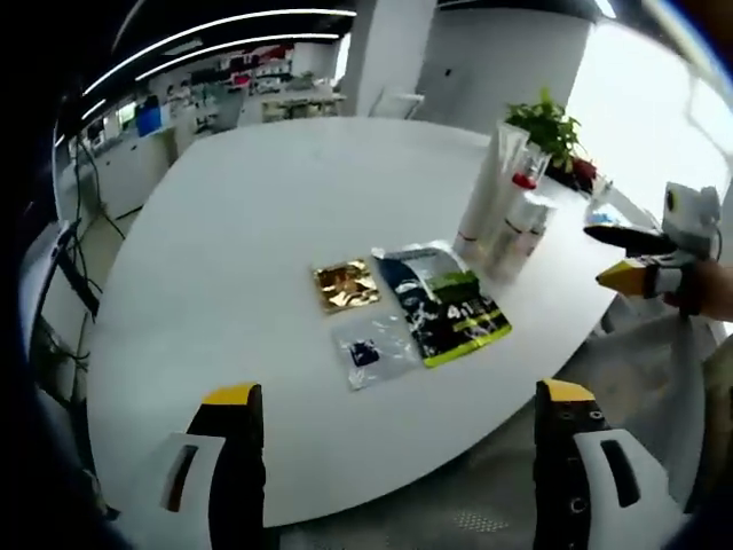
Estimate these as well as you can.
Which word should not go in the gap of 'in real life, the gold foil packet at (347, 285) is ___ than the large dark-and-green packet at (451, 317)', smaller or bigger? bigger
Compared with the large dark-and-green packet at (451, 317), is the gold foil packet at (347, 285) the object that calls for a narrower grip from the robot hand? yes
